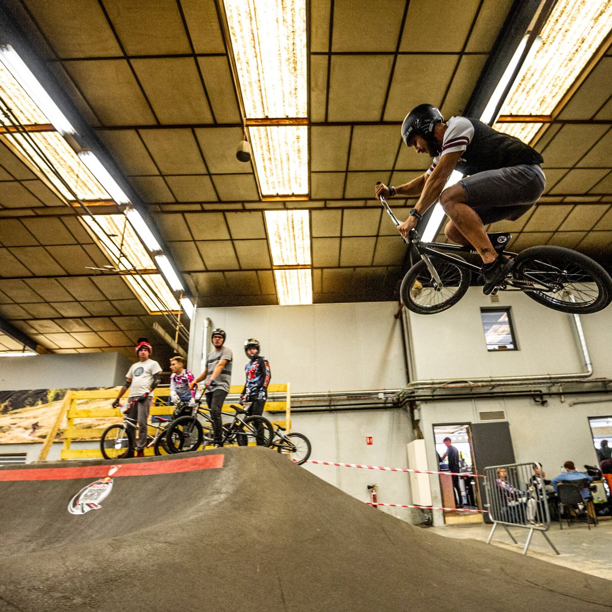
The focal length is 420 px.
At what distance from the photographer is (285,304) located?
1370cm

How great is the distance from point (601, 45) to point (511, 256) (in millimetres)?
6266

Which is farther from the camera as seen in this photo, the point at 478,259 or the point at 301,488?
the point at 478,259

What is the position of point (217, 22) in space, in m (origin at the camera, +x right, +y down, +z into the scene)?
(-1.40, -4.45, 6.56)

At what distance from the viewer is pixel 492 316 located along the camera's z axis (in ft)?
42.3

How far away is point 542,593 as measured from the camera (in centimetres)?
288

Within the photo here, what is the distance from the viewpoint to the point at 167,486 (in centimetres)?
419

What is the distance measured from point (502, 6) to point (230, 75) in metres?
4.54

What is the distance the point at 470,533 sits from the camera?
8578mm

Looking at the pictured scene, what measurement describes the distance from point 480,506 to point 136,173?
1144cm

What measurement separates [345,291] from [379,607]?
38.7ft

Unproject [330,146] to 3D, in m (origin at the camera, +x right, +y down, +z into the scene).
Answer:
(0.52, -3.37, 8.84)

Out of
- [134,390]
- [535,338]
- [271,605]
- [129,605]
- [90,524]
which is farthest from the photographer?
[535,338]

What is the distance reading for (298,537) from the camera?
315 centimetres

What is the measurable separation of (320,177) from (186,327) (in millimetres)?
8964

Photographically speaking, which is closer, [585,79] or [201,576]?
[201,576]

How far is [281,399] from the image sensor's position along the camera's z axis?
1218 centimetres

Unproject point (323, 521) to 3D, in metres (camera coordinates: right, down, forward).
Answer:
(0.15, 1.85, 3.57)

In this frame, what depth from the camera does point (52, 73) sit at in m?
7.44

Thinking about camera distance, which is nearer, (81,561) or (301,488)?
(81,561)

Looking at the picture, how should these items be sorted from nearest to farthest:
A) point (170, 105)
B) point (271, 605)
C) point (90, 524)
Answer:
1. point (271, 605)
2. point (90, 524)
3. point (170, 105)

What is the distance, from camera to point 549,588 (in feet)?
9.90

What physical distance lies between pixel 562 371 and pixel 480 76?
8.54m
